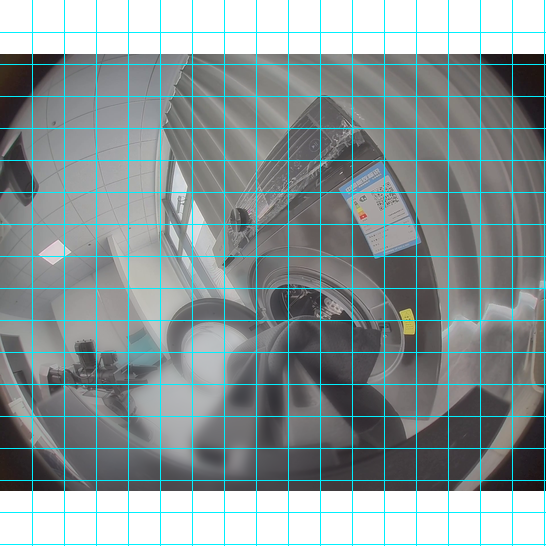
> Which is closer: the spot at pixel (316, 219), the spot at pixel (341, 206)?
the spot at pixel (341, 206)
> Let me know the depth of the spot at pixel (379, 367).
roughly 26.0 cm
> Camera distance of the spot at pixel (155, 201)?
roughly 225.8 cm
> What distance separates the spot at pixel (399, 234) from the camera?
roughly 14.5 cm
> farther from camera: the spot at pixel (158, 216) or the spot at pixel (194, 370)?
the spot at pixel (158, 216)
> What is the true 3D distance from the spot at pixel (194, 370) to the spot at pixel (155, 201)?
roughly 322.1 cm
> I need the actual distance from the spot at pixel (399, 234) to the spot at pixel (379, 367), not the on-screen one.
roughly 30.7 cm
